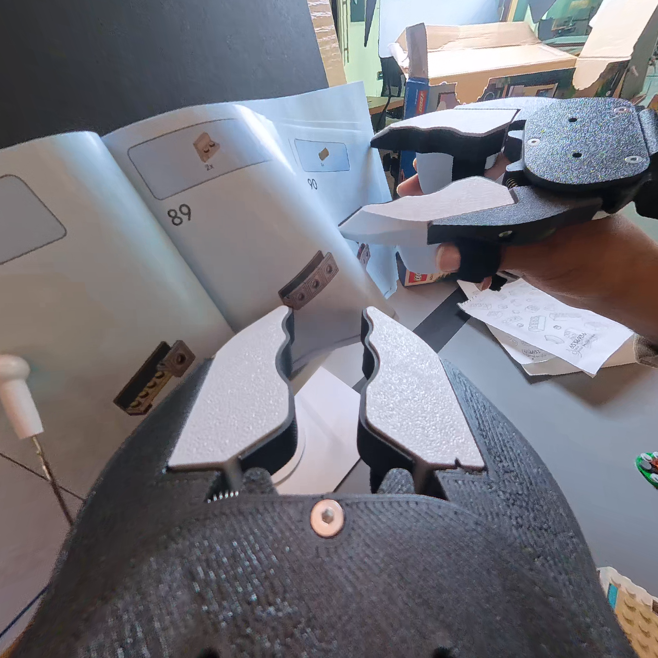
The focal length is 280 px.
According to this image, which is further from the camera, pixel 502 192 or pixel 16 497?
pixel 502 192

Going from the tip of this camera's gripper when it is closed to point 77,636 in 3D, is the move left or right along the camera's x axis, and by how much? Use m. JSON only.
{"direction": "left", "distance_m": 0.034}

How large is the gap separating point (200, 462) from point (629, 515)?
14.10 inches

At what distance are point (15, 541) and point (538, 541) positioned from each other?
16.1 cm

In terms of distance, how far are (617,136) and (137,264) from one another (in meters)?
0.220

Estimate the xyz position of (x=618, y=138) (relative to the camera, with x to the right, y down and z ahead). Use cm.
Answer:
(13.7, -9.0, 13.0)

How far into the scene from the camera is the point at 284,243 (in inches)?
5.12

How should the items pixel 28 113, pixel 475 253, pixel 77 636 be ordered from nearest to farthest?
pixel 77 636 < pixel 28 113 < pixel 475 253

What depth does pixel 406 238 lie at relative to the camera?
15.4cm

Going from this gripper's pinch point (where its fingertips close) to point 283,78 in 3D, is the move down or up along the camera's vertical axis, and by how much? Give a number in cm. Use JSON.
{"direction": "up", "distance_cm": 11.5}

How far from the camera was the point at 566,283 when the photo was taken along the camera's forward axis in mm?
169

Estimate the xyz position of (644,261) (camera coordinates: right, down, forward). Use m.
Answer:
(0.177, -0.038, 0.154)

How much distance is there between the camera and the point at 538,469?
62 mm

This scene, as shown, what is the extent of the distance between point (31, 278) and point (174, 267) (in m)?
0.041

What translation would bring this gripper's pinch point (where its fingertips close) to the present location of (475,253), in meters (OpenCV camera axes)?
(0.084, -0.034, 0.013)

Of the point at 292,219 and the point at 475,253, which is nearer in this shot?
the point at 292,219

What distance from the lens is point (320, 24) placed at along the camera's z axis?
16.6cm

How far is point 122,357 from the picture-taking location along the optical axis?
0.105 metres

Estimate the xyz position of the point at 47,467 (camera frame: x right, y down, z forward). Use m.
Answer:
(-0.101, 0.050, 0.099)

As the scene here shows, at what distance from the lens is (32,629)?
0.041 meters

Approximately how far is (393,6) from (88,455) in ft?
1.872

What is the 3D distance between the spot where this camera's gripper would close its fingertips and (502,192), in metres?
0.107

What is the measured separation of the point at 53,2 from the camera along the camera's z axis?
0.276 feet

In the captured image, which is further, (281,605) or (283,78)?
(283,78)

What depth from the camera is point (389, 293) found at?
23.1cm

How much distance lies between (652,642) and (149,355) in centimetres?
34.2

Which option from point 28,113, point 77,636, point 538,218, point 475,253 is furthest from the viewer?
point 475,253
